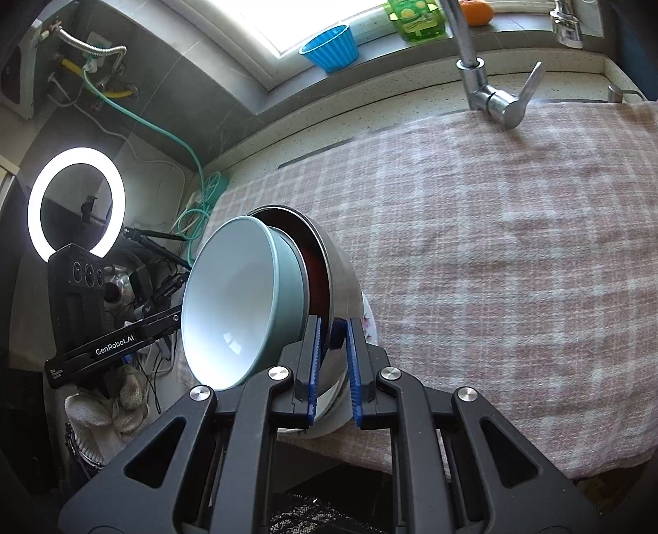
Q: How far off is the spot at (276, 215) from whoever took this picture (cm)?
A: 16.4
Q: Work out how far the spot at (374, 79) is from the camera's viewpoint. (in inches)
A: 14.7
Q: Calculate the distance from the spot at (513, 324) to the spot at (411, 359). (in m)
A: 0.100
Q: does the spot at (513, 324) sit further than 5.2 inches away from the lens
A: Yes
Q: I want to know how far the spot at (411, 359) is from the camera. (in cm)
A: 21.5
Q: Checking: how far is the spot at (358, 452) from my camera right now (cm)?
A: 20.4
